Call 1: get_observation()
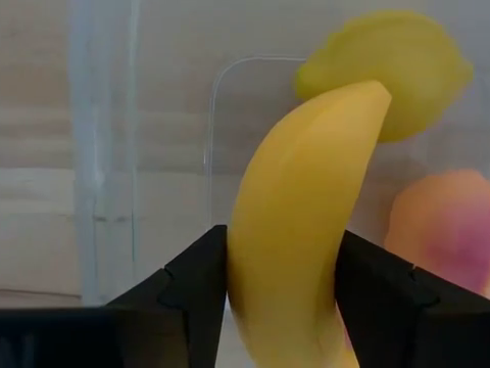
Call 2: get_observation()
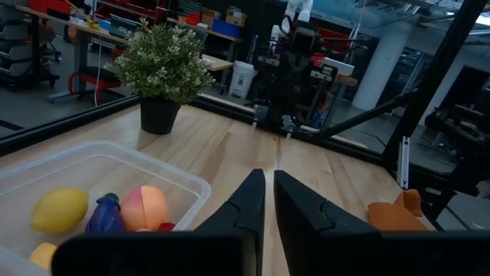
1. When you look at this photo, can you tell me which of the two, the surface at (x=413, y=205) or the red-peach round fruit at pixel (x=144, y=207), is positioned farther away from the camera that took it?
The surface at (x=413, y=205).
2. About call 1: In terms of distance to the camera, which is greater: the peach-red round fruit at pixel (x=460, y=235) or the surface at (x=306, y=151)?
The peach-red round fruit at pixel (x=460, y=235).
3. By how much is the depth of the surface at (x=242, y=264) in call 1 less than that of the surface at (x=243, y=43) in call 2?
5145 millimetres.
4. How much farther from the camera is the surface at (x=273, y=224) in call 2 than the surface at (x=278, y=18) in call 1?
229 millimetres.
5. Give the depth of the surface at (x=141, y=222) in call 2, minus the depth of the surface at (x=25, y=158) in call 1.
124 millimetres.
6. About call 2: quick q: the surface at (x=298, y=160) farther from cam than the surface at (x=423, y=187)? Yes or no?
No.
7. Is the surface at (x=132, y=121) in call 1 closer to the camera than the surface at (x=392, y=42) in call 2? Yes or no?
Yes.
